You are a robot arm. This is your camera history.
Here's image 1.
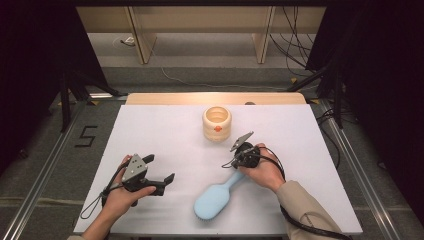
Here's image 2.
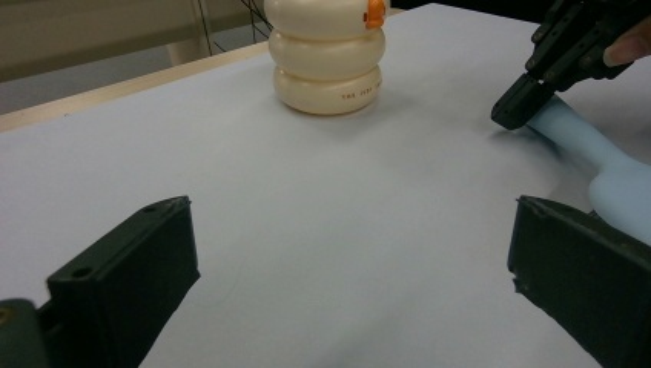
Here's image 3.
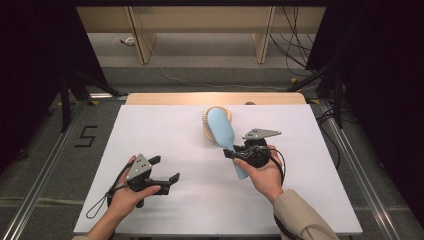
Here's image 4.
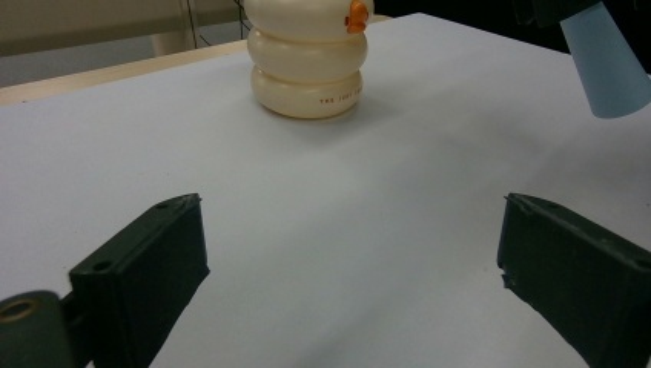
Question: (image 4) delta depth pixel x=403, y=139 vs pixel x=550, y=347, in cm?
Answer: 13.2 cm.

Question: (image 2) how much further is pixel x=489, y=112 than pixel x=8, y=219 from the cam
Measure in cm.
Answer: 9.9 cm.

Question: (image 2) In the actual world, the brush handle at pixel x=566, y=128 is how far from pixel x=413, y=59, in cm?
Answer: 21.6 cm.

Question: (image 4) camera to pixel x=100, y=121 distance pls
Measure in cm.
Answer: 27.6 cm.

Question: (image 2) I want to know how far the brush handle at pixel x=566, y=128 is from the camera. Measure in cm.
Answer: 24.2 cm.

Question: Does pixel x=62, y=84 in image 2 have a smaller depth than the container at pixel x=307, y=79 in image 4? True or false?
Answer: False.

